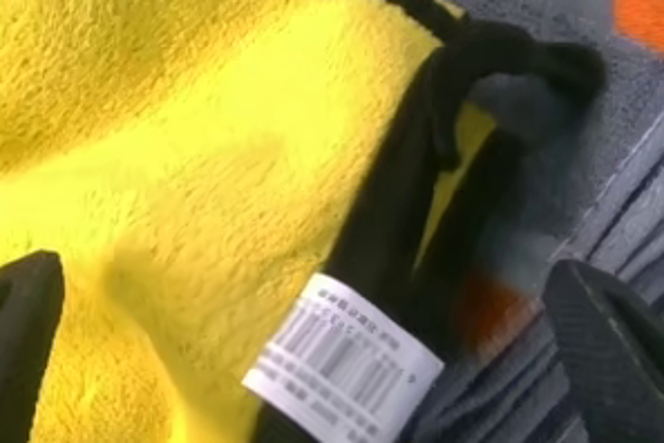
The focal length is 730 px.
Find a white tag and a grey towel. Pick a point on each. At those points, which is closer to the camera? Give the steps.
White tag: pixel (345, 372), depth ≈ 12.9 cm
Grey towel: pixel (517, 441), depth ≈ 17.4 cm
Comparison: 12.9 < 17.4
Closer: white tag
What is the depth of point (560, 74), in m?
0.16
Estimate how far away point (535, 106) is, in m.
0.17
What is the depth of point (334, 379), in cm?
12.9
